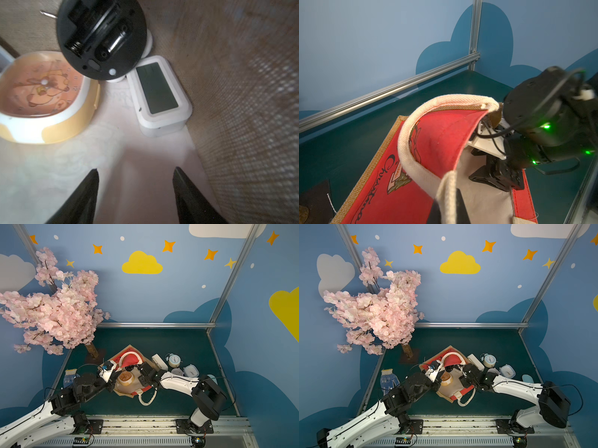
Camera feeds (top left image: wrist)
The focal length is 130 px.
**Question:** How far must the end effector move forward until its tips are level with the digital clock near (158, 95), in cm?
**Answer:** I'd say 6.7 centimeters.

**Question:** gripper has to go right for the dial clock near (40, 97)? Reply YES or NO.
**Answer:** NO

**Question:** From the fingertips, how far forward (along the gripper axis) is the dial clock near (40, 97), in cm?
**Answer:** Roughly 6.3 centimeters.

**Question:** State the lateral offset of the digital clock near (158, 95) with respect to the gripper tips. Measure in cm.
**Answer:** It's 2.8 centimeters right.

